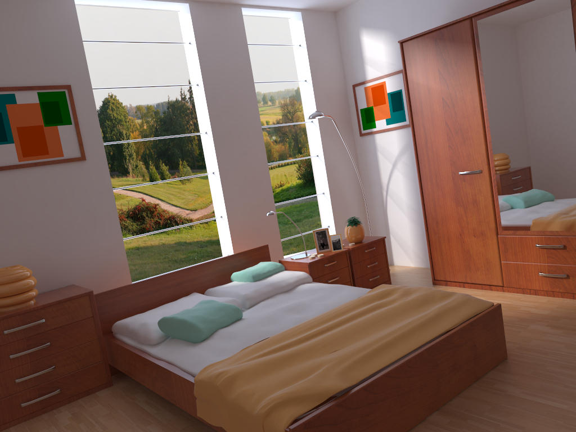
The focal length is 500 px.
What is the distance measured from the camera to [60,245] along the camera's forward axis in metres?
3.34

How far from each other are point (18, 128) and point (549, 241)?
3558 mm

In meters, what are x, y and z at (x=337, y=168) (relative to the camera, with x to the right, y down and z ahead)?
(0.50, -0.47, 4.96)

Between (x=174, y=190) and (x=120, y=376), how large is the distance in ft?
10.3

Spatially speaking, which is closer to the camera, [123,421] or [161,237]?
[123,421]

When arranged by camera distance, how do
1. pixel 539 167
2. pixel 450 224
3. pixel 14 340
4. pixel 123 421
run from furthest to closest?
pixel 450 224 > pixel 539 167 > pixel 14 340 > pixel 123 421

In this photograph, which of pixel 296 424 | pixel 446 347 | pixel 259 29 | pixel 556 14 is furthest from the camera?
pixel 259 29

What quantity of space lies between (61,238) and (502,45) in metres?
3.22

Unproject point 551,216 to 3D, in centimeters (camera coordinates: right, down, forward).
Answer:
(174, 0, 329)

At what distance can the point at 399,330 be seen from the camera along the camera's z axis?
235cm

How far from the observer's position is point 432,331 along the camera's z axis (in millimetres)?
2339

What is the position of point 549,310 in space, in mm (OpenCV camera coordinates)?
(1666, 600, 3174)

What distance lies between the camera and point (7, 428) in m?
2.77

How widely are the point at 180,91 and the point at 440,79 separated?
11.3ft

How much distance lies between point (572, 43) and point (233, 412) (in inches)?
112

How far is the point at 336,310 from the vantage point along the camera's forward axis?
2.76 meters

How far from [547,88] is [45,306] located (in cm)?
334

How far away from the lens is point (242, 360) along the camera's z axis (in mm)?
2314

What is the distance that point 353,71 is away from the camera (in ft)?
16.3

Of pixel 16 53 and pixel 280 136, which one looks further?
pixel 280 136

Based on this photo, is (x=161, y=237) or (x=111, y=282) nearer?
(x=111, y=282)

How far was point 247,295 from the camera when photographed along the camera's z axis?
129 inches

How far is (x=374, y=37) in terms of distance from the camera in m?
4.68
